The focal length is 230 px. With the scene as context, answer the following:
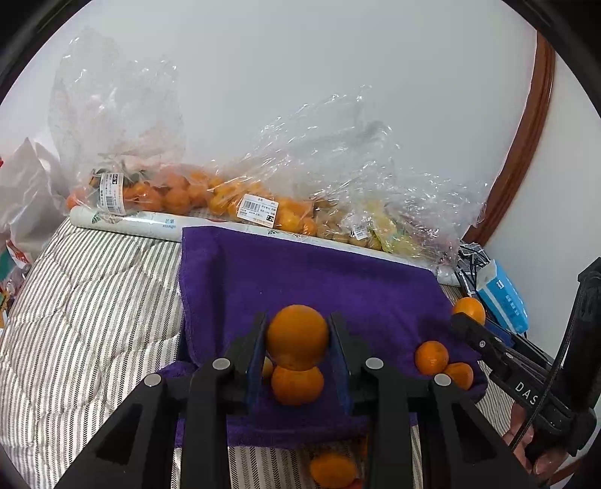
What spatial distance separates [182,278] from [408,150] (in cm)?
45.1

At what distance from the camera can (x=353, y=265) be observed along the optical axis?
295 millimetres

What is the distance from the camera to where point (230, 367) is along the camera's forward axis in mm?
75

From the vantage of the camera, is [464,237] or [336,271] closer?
[336,271]

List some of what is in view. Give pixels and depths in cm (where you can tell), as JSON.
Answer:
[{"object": "striped cover", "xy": [94, 301]}, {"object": "white roll", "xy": [127, 222], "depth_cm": 23.0}, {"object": "purple towel", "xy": [300, 271], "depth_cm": 27.5}]

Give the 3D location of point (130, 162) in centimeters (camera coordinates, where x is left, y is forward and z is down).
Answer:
(23.3, 23.9, -13.9)

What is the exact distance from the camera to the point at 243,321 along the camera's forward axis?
21.2 cm

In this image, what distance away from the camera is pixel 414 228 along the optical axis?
350 mm

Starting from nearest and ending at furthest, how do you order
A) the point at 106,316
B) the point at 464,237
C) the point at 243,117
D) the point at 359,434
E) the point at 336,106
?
the point at 359,434 < the point at 106,316 < the point at 336,106 < the point at 243,117 < the point at 464,237

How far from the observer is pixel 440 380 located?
64 mm

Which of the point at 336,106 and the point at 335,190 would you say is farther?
the point at 335,190

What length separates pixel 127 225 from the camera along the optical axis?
0.23m

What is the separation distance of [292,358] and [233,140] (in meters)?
0.34

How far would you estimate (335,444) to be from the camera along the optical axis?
14.9cm

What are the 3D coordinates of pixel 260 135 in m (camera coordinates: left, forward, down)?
(0.051, 0.290, -0.177)

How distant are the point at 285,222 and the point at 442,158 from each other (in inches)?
15.62

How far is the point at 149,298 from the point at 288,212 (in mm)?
215

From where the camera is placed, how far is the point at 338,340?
95mm
